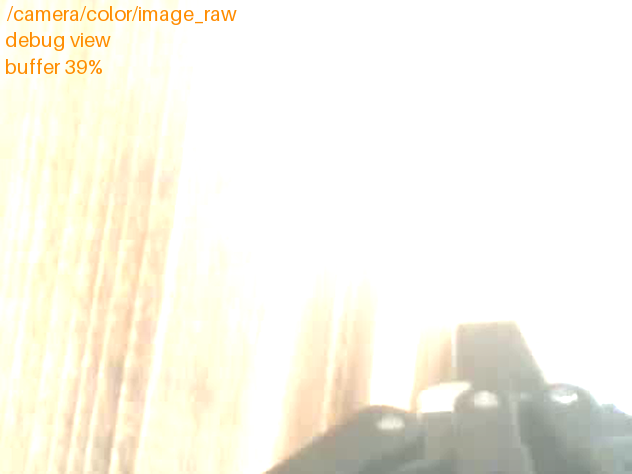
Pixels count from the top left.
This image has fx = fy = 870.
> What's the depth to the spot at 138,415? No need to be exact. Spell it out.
Eight inches
